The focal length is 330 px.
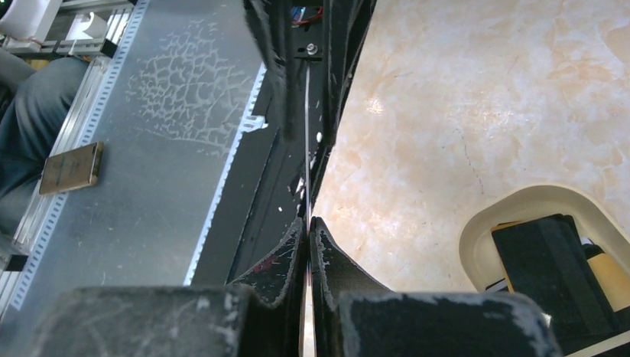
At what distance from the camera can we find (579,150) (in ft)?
0.88

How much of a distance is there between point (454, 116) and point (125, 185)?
1.592 ft

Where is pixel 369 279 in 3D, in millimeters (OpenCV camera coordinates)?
(14, 25, 83)

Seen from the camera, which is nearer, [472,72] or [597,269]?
[597,269]

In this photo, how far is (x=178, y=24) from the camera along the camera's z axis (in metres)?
0.57

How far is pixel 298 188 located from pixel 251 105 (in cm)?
14.3

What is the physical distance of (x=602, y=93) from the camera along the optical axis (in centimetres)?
27.2

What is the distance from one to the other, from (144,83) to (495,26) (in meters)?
0.54

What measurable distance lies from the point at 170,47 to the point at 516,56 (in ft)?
1.71

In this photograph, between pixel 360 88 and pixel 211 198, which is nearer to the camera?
pixel 360 88

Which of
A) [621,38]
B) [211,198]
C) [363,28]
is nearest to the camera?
[363,28]

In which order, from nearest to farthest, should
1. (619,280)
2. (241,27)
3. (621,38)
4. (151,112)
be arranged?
(619,280)
(621,38)
(241,27)
(151,112)

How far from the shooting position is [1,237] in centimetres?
64.1

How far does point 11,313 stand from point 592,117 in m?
0.86

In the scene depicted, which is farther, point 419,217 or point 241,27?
point 241,27

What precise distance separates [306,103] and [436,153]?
0.17 m

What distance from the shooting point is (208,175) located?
17.52 inches

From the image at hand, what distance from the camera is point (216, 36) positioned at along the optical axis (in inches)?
20.41

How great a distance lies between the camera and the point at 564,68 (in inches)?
11.41

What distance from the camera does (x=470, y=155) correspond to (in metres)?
0.31

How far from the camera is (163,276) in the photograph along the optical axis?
43.2 cm

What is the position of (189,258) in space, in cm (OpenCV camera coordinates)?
(-15.9, 10.2, 42.0)

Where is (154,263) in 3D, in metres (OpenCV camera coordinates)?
(-0.216, 0.115, 0.446)
